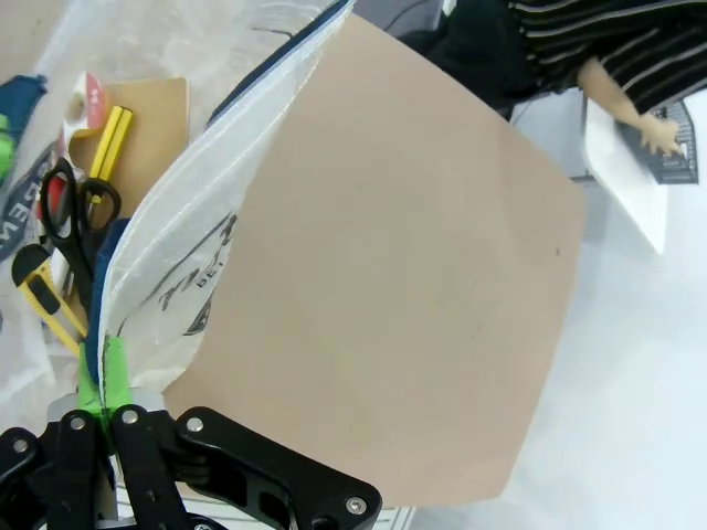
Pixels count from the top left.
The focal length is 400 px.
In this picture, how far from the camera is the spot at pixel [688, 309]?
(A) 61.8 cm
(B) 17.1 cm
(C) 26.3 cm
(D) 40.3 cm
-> D
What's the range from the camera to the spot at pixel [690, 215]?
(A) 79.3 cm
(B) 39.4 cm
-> B
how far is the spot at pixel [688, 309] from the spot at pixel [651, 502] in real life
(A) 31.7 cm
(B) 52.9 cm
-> A
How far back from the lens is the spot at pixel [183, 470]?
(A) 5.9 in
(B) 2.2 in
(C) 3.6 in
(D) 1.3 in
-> C
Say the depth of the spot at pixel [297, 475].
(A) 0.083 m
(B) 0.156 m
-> A
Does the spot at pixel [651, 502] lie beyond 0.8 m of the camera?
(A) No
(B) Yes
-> A
